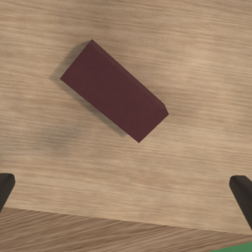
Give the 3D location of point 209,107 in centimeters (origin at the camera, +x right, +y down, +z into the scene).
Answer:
(7.8, -1.8, 24.8)

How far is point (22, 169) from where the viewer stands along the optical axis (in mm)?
272

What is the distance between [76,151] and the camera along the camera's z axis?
0.867ft

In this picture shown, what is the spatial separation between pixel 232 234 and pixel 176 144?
0.474 feet

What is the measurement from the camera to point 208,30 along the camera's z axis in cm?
22.0

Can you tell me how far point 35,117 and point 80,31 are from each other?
0.297ft

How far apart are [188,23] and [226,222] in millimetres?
224

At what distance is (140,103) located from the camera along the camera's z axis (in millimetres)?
216

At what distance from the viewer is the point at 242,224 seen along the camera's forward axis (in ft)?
1.008

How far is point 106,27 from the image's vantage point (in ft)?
0.713

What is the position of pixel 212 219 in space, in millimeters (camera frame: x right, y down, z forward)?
(100, 107, 303)

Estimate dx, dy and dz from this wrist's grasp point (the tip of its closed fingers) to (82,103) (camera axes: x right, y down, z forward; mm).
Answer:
(-39, -43, 136)

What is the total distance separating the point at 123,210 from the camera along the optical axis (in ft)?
0.971

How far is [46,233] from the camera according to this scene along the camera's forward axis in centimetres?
31.0

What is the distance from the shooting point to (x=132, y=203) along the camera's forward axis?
0.292m

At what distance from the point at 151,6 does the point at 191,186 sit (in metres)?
0.183

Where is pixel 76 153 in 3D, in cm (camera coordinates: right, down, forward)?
(-5.0, 2.8, 26.6)

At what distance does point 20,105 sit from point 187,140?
0.164m
